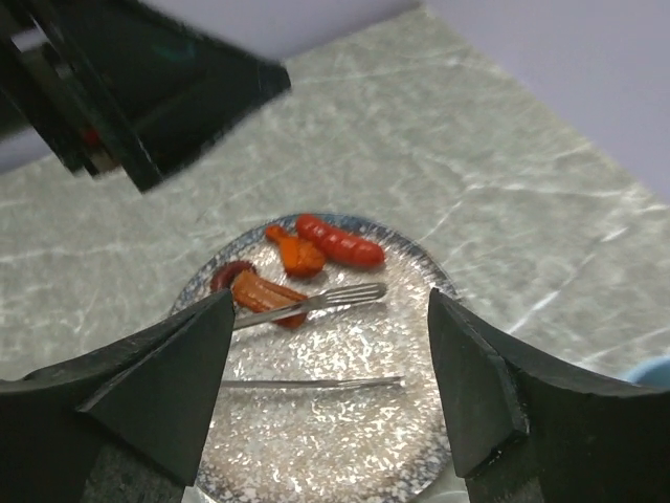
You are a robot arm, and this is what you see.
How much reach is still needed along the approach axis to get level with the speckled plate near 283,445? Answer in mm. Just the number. 7
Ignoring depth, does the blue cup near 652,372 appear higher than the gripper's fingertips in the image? no
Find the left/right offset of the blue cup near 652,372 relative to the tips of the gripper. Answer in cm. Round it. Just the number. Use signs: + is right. 16
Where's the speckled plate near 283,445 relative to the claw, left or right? left
